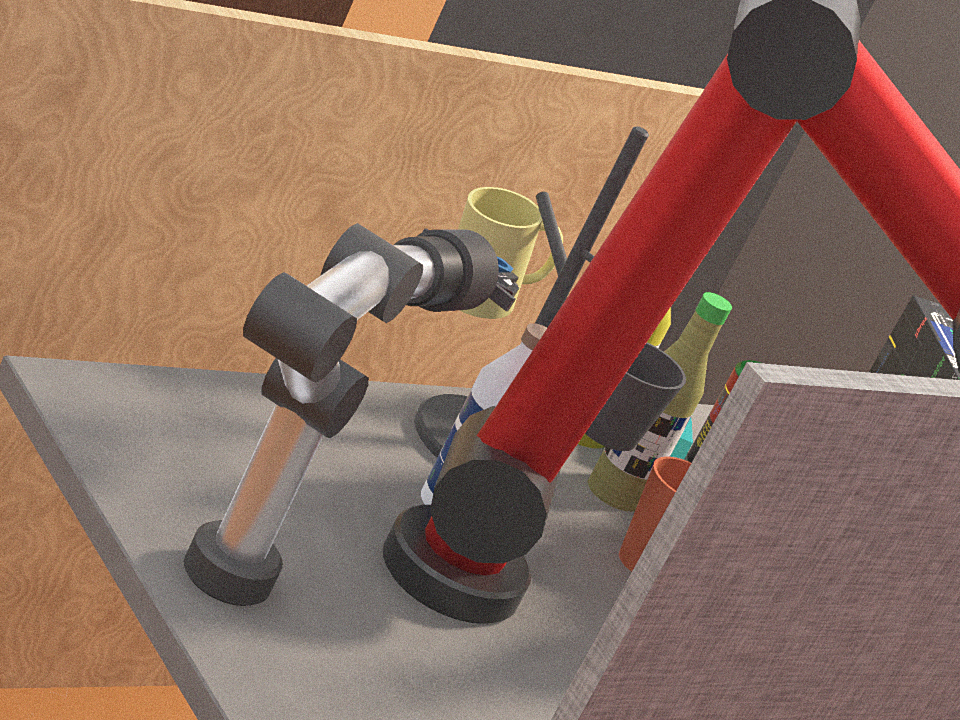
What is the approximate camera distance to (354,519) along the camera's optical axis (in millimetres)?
2359

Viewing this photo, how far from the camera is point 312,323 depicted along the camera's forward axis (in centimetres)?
195.6

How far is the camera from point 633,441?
7.991 feet

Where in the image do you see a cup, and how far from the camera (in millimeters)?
(637, 400), 2398 millimeters

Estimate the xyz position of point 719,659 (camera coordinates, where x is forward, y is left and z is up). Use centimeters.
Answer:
(172.7, -15.7, -19.6)

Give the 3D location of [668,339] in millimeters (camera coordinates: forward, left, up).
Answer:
(3461, -247, 27)

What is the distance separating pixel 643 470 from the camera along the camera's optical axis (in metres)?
2.56

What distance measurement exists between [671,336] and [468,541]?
1.24 metres

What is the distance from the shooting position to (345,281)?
206.1cm

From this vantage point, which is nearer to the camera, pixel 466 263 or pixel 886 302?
pixel 466 263

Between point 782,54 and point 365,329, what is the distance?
94.7cm

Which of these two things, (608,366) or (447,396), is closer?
(608,366)

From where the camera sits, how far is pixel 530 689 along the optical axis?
2.24 meters

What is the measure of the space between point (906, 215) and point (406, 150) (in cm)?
80.7

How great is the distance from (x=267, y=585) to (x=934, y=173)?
633 mm

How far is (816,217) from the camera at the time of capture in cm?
339.7

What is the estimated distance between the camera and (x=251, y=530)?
2144 millimetres

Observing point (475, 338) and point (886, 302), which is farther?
point (886, 302)
